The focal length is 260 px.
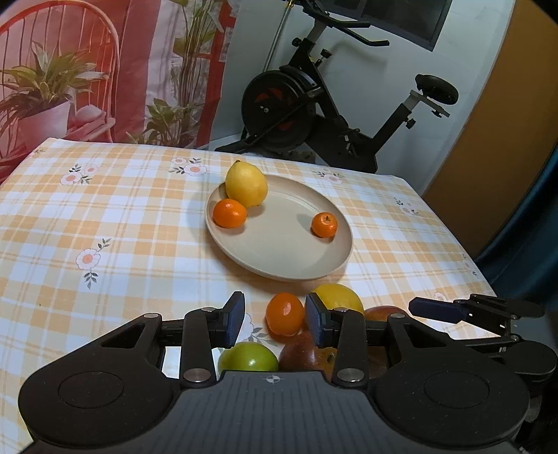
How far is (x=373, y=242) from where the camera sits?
1.272ft

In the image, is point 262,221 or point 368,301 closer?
point 368,301

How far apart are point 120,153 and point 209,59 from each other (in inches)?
23.59

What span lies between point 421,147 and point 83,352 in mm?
1520

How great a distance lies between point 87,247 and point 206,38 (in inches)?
31.24

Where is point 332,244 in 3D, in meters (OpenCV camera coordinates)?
(0.080, 0.011, 0.349)

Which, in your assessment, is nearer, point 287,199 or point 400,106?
point 287,199

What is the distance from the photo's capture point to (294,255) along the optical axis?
31.9 centimetres

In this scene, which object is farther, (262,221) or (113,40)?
(113,40)

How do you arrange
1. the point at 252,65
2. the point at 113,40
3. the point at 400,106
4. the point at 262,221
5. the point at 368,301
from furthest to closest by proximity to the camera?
the point at 252,65 > the point at 400,106 > the point at 113,40 > the point at 262,221 > the point at 368,301

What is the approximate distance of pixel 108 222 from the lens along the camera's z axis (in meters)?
0.278

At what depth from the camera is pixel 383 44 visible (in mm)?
972

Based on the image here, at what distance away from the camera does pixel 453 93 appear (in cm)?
73.2

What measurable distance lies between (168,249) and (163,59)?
64.4 cm

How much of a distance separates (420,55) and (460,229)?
0.935 m

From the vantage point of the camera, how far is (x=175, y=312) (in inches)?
9.04

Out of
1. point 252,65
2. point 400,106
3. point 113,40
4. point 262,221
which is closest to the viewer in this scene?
point 262,221

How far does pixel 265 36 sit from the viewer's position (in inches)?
48.48

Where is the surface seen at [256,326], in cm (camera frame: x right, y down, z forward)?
(-1.6, 8.7, 24.4)

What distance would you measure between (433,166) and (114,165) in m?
1.444

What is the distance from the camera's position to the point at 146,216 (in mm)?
303

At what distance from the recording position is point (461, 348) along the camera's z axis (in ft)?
0.200

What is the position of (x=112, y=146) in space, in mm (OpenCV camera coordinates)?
(-304, -171, 404)
